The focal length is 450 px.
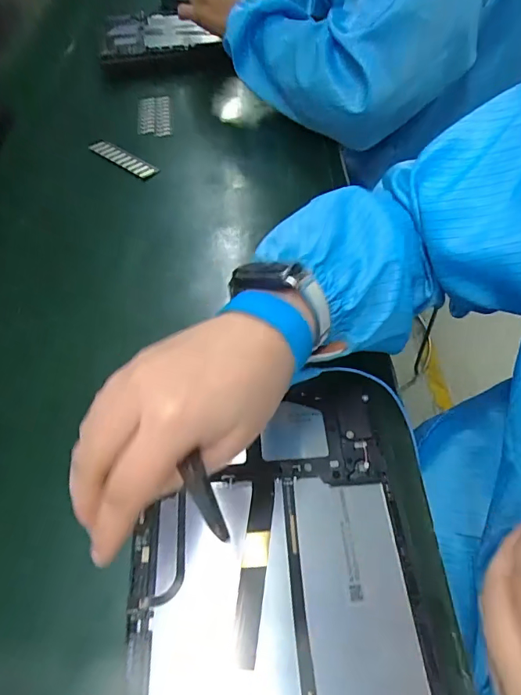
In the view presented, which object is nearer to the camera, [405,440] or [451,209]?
[451,209]

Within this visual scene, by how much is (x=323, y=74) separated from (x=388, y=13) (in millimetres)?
77

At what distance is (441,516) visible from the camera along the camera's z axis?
14.31 inches

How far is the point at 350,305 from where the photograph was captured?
0.25 m

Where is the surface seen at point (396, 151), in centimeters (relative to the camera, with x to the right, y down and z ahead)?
(17.2, -24.9, 57.0)

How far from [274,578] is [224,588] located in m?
0.03

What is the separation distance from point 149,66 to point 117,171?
23.3cm

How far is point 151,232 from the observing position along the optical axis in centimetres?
45.6

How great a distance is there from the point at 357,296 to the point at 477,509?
0.658 feet

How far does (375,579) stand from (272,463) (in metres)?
0.08

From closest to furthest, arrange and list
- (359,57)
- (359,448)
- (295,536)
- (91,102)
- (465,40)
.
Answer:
(295,536)
(359,448)
(359,57)
(465,40)
(91,102)

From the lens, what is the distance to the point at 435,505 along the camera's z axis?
0.37 metres

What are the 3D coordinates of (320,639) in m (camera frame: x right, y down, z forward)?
(0.030, 0.146, 0.225)

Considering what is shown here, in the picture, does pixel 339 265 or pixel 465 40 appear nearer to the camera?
pixel 339 265

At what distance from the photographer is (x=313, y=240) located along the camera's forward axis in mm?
261

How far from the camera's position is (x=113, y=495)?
0.608ft

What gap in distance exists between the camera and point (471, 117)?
273 mm

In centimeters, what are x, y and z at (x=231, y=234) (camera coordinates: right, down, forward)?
(-2.9, -11.2, 44.5)

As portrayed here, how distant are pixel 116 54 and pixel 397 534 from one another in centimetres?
70.9

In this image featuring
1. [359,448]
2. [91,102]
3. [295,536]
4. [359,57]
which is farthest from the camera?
[91,102]

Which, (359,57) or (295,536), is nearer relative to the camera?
(295,536)

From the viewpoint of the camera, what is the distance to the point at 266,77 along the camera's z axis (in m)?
0.54

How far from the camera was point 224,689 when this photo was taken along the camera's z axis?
0.22 meters
